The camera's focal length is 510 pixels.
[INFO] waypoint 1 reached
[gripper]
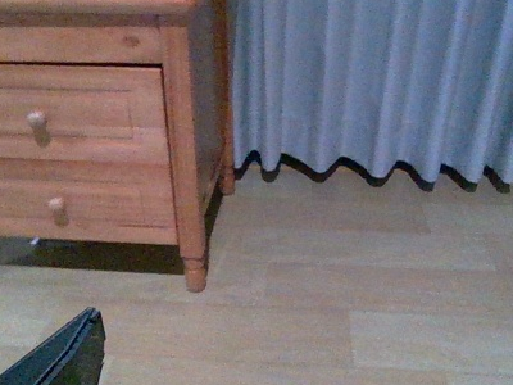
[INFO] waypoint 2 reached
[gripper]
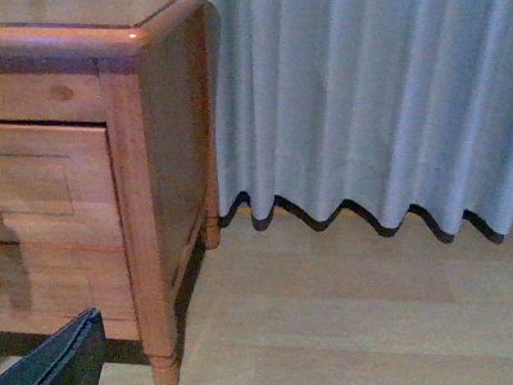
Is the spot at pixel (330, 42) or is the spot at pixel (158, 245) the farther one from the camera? the spot at pixel (330, 42)
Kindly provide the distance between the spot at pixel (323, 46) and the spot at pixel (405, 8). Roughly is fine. ~0.15 m
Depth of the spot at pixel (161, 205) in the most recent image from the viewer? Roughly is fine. ~0.60 m
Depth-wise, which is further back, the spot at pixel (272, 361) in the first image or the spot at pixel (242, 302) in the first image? the spot at pixel (242, 302) in the first image
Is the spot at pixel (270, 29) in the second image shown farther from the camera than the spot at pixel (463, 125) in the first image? no
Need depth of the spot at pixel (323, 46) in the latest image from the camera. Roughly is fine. ~0.92 m
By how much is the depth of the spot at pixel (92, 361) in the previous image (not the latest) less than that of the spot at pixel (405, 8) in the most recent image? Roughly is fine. 0.78 m
